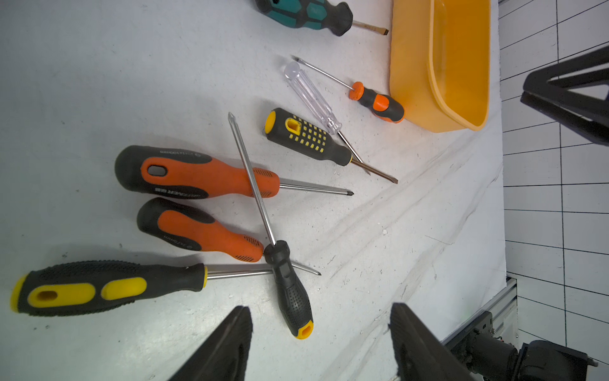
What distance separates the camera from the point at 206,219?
146mm

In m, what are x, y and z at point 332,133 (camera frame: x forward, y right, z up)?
(0.226, 0.019, 0.058)

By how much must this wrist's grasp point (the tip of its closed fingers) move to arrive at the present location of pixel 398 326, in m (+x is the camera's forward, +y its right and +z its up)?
(-0.011, 0.033, 0.001)

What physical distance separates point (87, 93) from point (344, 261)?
0.796ft

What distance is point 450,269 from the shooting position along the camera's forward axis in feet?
1.263

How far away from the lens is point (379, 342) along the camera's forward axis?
27.5 cm

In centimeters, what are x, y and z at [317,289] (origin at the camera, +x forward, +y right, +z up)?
(22.3, 0.3, -9.5)

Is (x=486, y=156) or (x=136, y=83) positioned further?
(x=486, y=156)

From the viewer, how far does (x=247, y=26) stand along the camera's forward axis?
182mm

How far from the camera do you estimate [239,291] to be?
0.587 ft

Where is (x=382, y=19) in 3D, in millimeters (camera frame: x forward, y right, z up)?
(284, 90, 213)

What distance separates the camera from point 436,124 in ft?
0.980

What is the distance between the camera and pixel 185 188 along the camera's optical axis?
0.443ft

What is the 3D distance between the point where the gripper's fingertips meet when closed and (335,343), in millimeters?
177

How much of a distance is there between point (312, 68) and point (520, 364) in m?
0.512

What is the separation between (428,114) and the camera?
27.7cm

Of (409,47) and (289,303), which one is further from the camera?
(409,47)

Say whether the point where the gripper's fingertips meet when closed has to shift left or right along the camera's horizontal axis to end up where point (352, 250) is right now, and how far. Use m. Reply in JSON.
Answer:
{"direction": "right", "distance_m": 0.044}

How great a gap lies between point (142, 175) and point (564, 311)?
85.2 cm

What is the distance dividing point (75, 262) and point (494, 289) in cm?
70.8

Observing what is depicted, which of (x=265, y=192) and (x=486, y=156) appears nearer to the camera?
(x=265, y=192)

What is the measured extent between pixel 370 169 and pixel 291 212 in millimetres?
112

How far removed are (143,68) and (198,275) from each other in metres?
0.136

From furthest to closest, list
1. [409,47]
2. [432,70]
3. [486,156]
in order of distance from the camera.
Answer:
[486,156] > [409,47] > [432,70]

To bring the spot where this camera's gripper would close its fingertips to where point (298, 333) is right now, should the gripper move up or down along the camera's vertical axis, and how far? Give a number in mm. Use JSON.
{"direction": "down", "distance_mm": 66}

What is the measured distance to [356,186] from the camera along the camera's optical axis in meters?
0.254

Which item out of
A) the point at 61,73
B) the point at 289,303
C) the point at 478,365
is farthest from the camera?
the point at 478,365
